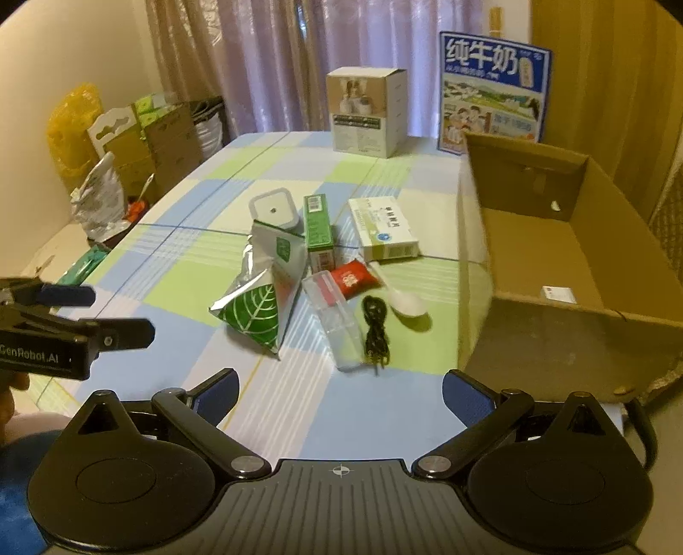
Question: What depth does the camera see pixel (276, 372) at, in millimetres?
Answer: 309

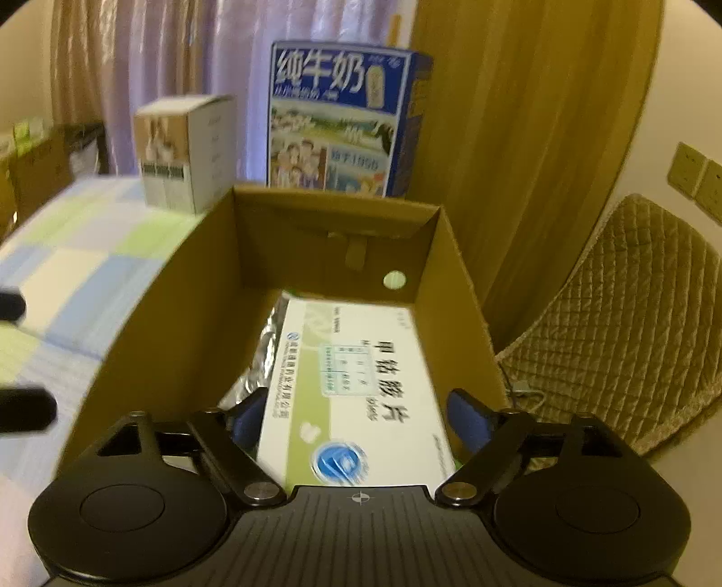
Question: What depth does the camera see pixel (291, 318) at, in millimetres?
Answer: 152

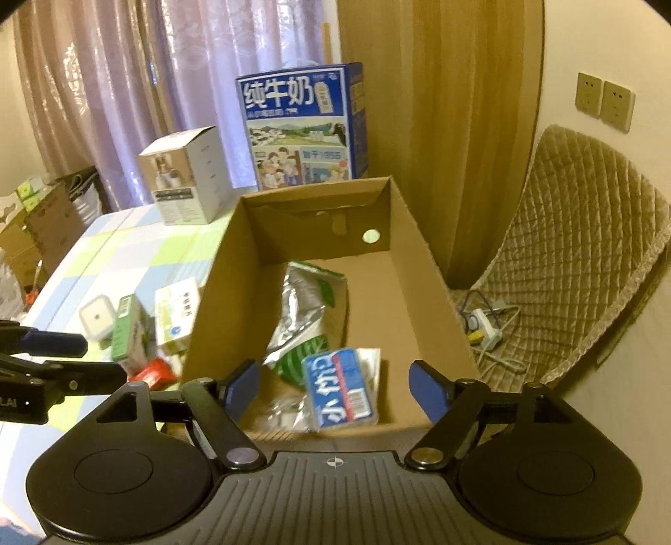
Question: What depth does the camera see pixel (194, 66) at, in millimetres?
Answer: 1098

